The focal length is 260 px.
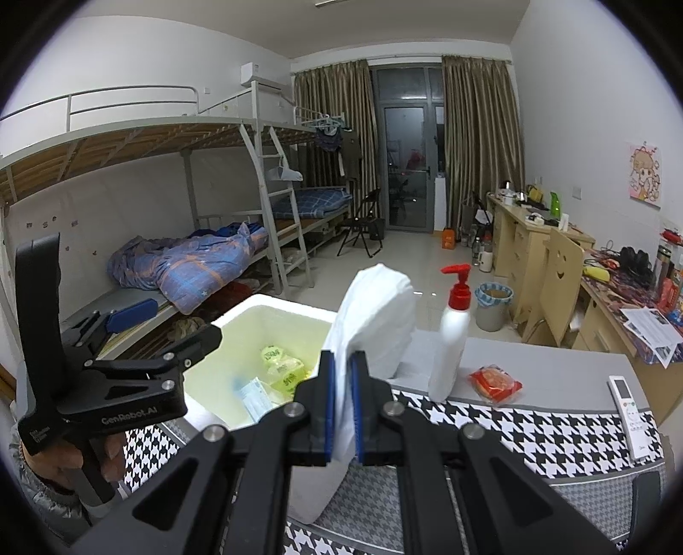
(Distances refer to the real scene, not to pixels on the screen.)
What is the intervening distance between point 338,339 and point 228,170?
3153 millimetres

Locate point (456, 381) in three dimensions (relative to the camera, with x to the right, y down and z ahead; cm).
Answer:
(18.2, 14.3, 37.1)

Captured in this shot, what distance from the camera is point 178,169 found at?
1.992 meters

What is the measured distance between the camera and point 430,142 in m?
3.156

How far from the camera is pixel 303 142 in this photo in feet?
10.625

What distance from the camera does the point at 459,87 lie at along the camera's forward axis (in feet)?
8.087

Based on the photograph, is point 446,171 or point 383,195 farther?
point 383,195

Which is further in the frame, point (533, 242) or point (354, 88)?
point (354, 88)

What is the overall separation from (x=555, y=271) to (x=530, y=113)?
8.751 ft

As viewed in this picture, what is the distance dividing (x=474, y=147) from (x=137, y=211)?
154.64 inches

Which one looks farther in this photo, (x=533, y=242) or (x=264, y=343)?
(x=533, y=242)

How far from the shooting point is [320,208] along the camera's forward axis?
3.111m

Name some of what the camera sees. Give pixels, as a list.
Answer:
- remote control (628, 399)

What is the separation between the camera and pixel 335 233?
11.482ft

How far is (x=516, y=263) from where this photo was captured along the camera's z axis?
160.6 cm

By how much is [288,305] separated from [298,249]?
89.74 inches

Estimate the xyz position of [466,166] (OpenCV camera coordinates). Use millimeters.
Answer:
(1680, -1676, 2948)

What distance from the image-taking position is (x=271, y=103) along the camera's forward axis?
2993 mm
